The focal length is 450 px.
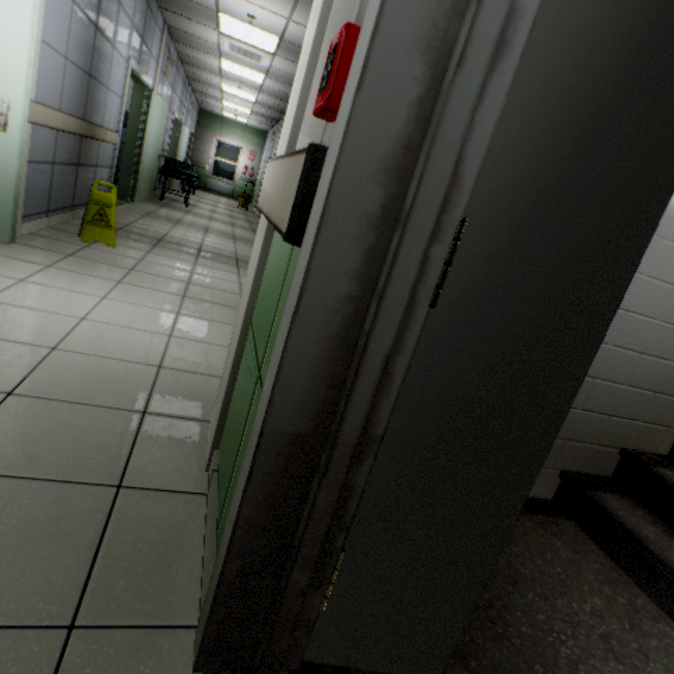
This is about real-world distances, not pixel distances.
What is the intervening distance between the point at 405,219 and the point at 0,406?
1.74 metres

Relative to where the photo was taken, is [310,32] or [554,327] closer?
[554,327]

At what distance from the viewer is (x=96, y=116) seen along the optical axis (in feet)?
18.2

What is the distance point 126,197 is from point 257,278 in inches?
325

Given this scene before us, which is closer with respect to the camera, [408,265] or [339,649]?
[408,265]

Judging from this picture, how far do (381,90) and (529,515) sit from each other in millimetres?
2006

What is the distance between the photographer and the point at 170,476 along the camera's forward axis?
63.1 inches

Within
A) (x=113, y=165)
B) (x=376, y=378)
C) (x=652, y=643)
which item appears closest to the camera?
(x=376, y=378)

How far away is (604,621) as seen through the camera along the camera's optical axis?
1544 millimetres

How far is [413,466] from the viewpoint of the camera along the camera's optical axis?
0.95m

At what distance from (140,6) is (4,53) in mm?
4296

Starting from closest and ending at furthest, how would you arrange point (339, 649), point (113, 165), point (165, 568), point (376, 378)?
point (376, 378), point (339, 649), point (165, 568), point (113, 165)

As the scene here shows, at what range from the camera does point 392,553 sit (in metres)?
1.02

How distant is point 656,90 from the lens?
0.76 metres

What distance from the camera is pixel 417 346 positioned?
2.87 feet

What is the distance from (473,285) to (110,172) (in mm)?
7415

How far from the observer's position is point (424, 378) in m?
0.90

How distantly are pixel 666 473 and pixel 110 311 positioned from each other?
3.26 m

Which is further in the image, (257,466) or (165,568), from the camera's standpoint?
(165,568)

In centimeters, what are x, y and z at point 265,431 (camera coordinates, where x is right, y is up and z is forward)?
(-13, -18, 85)

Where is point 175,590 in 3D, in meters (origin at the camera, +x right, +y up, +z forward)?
(-0.43, -0.67, 1.19)

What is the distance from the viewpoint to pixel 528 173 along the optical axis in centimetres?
79

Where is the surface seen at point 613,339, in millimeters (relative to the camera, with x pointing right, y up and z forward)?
(1257, -13, 2017)
